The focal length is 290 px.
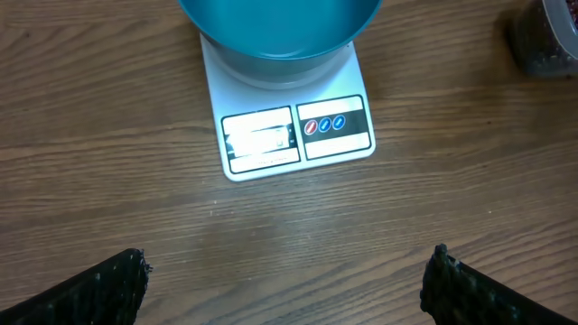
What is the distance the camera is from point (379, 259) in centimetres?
29.2

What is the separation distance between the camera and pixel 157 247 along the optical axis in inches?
10.79

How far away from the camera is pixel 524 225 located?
0.312 meters

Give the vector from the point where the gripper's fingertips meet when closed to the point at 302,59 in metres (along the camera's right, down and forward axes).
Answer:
(0.010, -0.107, 0.111)

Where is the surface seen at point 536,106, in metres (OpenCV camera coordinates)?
(0.286, -0.065, 0.336)

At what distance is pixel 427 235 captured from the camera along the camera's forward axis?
0.300 m

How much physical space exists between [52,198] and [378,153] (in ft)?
1.053

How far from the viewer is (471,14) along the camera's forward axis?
0.348m

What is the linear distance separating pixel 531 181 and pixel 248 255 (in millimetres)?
316

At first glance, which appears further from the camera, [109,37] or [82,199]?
[109,37]

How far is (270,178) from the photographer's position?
294mm

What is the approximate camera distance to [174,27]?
1.020ft

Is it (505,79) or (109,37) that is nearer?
(109,37)

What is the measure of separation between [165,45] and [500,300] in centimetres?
33.7

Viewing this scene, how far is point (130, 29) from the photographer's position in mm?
306

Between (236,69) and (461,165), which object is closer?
(236,69)

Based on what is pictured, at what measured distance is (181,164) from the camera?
0.946 ft

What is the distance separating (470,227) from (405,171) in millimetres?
90

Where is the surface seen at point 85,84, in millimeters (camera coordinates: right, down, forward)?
(-206, -79, 292)

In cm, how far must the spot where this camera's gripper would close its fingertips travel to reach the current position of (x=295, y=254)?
19.8

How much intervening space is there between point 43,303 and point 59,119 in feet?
0.963

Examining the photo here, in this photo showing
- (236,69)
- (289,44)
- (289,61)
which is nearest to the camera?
(289,61)

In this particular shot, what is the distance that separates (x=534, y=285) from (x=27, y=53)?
0.570m

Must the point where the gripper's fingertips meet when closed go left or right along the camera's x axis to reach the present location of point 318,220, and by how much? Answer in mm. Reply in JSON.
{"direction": "right", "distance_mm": 29}

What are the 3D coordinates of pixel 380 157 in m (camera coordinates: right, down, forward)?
(0.095, -0.006, 0.309)

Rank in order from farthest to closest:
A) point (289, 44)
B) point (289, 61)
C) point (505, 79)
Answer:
1. point (505, 79)
2. point (289, 44)
3. point (289, 61)

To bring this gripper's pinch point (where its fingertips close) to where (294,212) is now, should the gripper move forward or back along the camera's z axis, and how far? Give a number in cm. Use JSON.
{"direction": "forward", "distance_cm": 19.6}
